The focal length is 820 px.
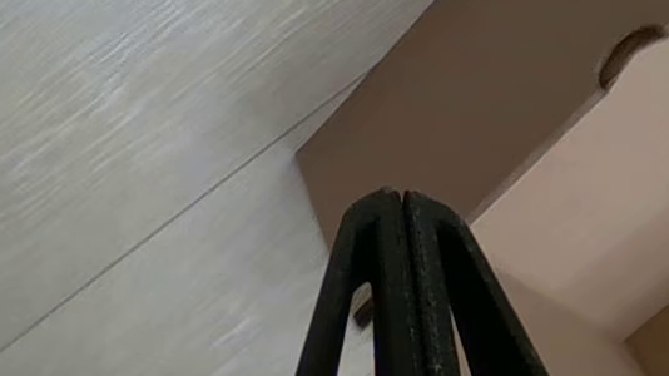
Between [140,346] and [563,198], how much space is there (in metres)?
0.25

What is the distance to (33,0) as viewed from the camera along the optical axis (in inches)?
13.03

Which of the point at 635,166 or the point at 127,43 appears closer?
the point at 127,43

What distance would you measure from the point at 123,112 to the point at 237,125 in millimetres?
52

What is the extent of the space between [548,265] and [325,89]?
19.1 cm

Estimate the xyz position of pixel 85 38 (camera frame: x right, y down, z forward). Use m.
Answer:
(-0.104, -0.061, 0.345)

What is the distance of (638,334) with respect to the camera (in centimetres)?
55.3

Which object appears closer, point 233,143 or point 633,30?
point 633,30

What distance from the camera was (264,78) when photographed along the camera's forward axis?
378 mm

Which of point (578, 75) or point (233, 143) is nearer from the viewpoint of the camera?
point (578, 75)

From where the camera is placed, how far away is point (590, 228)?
0.48 metres

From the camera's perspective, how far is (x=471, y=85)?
1.084 feet

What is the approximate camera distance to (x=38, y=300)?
1.386 feet

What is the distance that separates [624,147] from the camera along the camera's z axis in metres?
0.45

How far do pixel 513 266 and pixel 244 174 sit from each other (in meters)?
0.18

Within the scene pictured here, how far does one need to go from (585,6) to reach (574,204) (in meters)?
0.19

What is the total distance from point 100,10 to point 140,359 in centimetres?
21.3

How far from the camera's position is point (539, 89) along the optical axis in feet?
0.99

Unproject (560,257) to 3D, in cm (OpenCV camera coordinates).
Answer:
(13.5, 4.2, 49.1)

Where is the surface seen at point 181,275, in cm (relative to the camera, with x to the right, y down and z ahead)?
(-8.3, 4.7, 43.7)

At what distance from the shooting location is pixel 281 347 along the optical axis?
1.597 ft
